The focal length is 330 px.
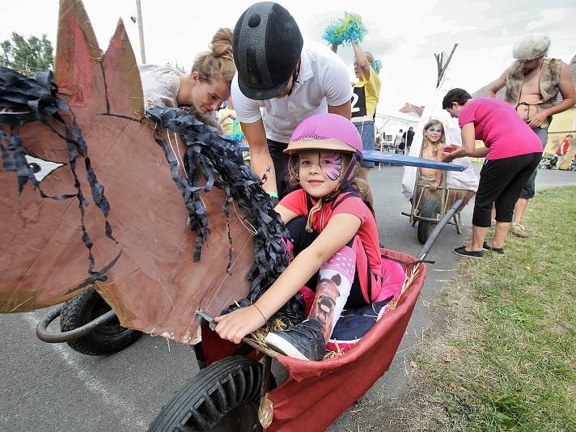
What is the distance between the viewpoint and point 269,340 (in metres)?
1.21

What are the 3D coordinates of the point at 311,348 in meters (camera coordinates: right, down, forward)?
(0.09, 0.52, 1.31)

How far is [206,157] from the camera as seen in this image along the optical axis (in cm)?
117

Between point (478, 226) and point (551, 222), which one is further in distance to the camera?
point (551, 222)

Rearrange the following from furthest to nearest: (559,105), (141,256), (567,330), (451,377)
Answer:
(559,105), (567,330), (451,377), (141,256)

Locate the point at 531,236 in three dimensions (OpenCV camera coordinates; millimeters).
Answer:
(3450, 293, 4632)

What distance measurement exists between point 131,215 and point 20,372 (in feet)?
5.65

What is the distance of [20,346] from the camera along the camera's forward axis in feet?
7.39

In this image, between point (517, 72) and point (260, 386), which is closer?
point (260, 386)

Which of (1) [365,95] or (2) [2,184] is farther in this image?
(1) [365,95]

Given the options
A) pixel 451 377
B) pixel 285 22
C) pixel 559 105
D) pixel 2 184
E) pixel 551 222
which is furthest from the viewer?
pixel 551 222

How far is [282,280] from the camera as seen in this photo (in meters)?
1.43

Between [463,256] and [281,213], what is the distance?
3.02 metres

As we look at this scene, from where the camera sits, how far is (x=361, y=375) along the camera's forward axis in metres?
1.43

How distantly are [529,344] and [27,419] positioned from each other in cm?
300

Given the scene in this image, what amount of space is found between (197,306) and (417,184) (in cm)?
386

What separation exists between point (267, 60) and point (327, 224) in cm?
85

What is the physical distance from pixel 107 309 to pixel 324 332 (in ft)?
4.73

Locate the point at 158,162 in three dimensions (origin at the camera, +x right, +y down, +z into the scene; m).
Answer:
(-0.41, -0.17, 1.09)

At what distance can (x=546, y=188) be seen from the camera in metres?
10.6

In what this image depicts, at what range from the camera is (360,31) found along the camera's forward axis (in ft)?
12.3

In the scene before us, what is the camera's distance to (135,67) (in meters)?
0.97

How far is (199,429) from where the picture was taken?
1175 millimetres
